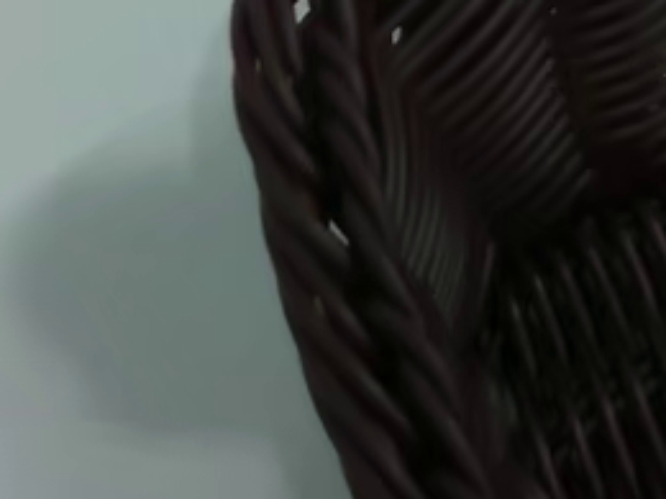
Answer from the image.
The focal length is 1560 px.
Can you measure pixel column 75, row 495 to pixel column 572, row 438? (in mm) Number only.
111
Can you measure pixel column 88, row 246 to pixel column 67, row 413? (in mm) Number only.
41
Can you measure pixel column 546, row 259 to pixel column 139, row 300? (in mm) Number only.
94
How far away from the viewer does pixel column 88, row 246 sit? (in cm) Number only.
37.1
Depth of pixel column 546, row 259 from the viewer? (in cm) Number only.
34.8
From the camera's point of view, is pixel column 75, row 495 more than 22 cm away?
Yes.
